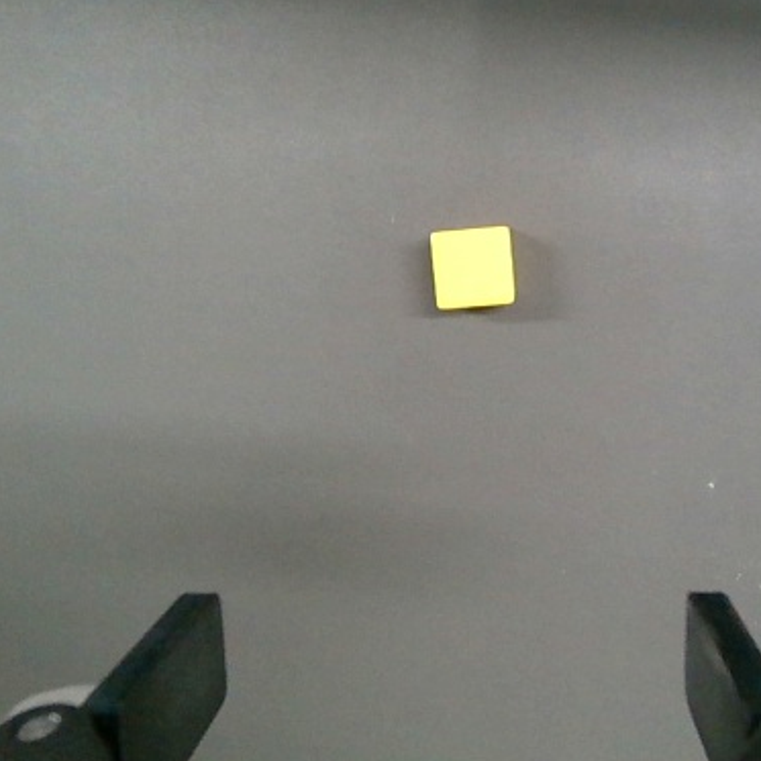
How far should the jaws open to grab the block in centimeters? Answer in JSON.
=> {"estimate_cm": 5.2}
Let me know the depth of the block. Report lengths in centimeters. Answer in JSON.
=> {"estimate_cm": 50.5}
